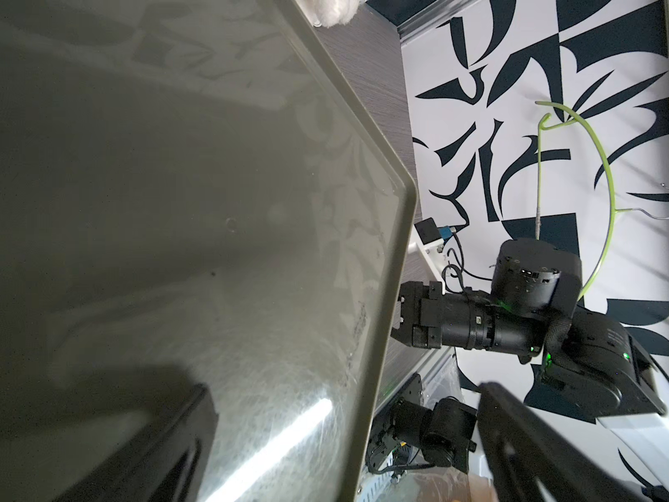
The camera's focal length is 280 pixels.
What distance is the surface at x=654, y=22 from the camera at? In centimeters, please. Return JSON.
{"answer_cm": 43.8}
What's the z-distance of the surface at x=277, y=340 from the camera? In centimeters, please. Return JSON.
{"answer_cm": 12.3}
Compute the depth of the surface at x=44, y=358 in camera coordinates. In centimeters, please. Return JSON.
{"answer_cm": 7.5}
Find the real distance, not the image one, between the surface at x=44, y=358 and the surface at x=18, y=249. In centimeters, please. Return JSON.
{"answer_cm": 2.7}
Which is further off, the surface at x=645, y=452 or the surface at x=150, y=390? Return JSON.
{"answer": "surface at x=645, y=452"}
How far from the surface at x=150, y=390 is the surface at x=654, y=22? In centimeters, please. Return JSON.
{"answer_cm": 79.1}
